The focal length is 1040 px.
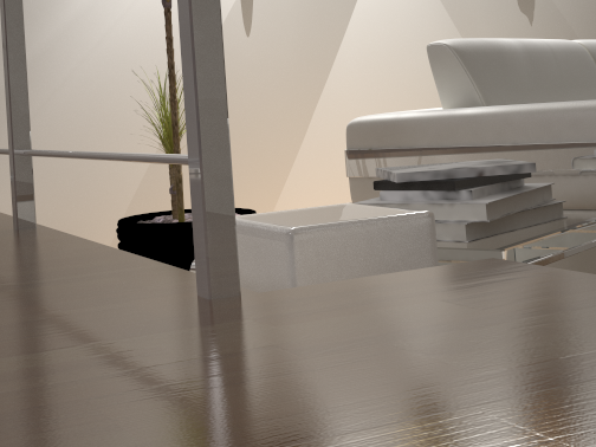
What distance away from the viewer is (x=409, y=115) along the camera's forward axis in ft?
7.31

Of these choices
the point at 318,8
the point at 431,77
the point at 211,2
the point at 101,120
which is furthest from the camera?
the point at 431,77

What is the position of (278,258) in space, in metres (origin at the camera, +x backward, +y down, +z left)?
(-1.16, 0.04, 0.02)

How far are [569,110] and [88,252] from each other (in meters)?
1.11

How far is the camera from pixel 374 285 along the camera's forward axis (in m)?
0.91

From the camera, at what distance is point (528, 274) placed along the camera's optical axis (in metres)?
0.92

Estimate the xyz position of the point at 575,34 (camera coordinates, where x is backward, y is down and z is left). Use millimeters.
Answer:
(-4026, -731, -1071)

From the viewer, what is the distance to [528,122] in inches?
80.9

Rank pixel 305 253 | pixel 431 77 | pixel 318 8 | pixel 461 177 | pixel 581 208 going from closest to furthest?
pixel 305 253 → pixel 461 177 → pixel 581 208 → pixel 318 8 → pixel 431 77

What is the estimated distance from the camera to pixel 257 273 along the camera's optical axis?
121 centimetres

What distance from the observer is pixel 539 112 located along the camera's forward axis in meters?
2.04

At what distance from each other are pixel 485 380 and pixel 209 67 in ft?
1.29

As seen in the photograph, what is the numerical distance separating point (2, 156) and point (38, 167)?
11 cm

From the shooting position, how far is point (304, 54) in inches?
137

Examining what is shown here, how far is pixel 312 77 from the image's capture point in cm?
351

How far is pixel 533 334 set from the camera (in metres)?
0.71

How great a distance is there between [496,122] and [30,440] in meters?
1.68

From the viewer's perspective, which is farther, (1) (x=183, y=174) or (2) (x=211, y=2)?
(1) (x=183, y=174)

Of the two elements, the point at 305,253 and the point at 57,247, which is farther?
the point at 57,247

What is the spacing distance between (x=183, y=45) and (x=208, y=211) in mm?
145

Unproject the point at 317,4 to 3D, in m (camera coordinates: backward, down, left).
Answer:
(-3.50, -0.75, -0.07)

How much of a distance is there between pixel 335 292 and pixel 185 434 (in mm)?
373

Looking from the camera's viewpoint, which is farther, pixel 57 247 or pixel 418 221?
pixel 57 247
